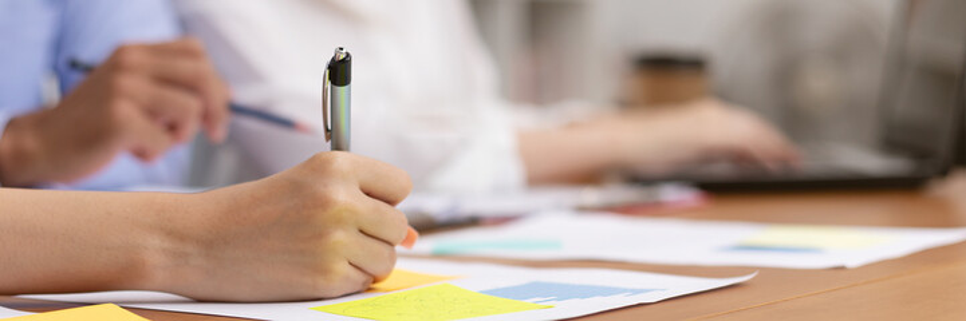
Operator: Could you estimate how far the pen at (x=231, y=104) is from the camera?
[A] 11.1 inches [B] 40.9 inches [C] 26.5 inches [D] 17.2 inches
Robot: B
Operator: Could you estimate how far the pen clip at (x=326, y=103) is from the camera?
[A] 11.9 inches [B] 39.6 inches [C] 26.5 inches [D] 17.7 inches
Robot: C
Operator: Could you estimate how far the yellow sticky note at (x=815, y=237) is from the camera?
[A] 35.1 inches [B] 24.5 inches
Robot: A
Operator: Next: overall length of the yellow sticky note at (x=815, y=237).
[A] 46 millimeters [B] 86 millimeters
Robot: B
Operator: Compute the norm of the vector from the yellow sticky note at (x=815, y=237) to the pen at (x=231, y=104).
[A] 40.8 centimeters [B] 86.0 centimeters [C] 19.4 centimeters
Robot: A
